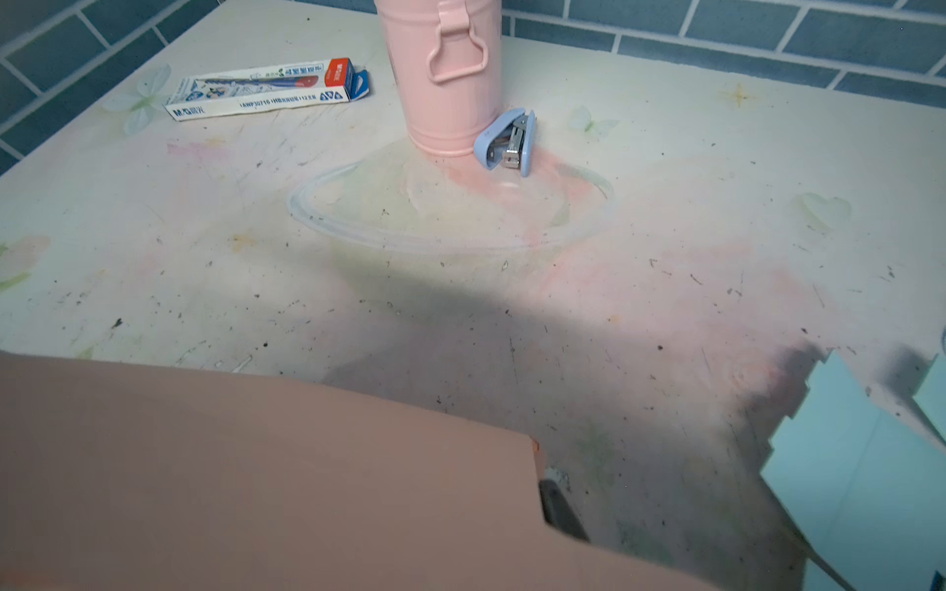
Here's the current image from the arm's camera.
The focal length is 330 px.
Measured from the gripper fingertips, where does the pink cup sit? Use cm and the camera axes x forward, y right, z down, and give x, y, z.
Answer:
12.9, -2.6, -22.2
